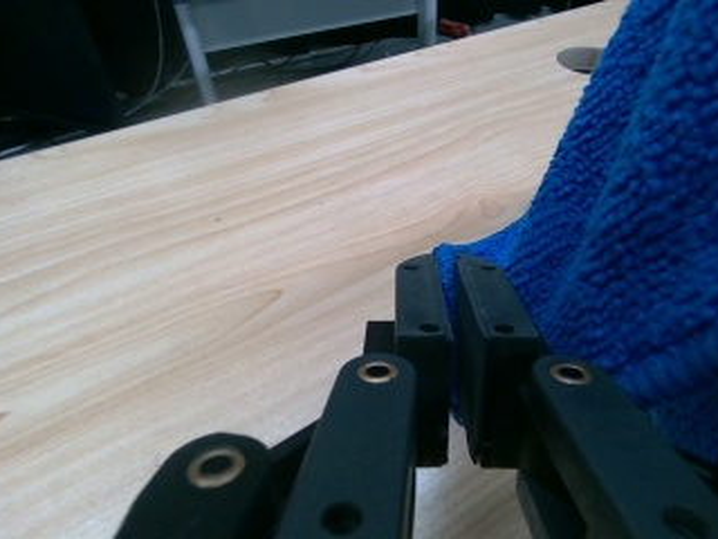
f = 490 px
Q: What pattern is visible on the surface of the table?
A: The table surface displays a light wood-grain pattern.
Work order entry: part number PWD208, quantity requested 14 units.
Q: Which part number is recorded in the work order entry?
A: The part number recorded in the work order entry is PWD208.
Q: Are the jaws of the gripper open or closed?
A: The jaws of the gripper are closed, with blue material pinched between them.
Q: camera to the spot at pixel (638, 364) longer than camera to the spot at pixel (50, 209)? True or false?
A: False.
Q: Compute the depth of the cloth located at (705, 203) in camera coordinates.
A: 0.087m.
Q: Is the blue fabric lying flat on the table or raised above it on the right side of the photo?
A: Raised above it
